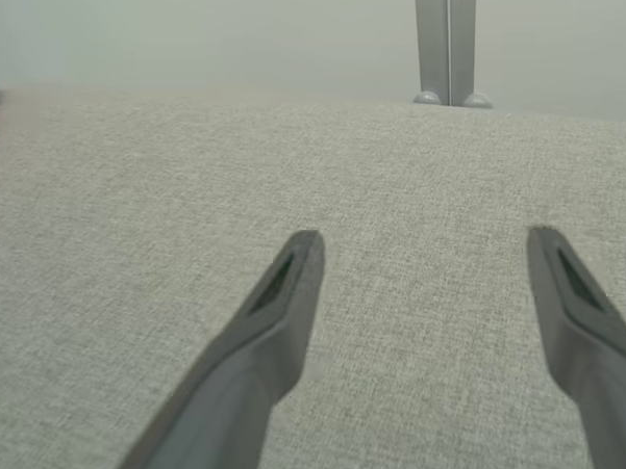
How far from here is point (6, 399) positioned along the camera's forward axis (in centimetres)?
19.8

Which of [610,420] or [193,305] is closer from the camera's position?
[610,420]

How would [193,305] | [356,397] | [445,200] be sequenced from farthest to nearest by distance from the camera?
[445,200]
[193,305]
[356,397]

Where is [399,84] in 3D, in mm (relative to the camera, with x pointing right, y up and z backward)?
(114, 197, -662)

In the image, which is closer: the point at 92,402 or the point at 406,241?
the point at 92,402

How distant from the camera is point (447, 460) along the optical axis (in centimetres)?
14.5

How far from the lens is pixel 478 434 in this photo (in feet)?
0.486

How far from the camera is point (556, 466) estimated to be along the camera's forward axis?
13.6 centimetres

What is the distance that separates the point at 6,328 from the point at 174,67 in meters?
0.670

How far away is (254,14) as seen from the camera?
699 millimetres

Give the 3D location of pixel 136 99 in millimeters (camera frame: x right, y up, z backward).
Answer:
(-134, 105, -424)

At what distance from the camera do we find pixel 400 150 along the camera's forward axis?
0.940 ft

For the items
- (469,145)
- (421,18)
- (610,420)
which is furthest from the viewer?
(421,18)

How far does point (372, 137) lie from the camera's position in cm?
30.7

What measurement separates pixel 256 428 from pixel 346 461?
8.4 cm

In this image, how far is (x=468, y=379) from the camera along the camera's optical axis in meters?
0.163

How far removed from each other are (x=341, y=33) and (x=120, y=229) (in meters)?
0.485

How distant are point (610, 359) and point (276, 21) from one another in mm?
694

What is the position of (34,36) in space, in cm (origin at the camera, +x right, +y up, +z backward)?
(-45.5, 33.0, -92.1)

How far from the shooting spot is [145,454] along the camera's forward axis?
2.69 inches

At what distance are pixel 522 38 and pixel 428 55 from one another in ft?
0.385

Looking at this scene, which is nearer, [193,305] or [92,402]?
[92,402]

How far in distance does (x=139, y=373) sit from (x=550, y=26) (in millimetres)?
543
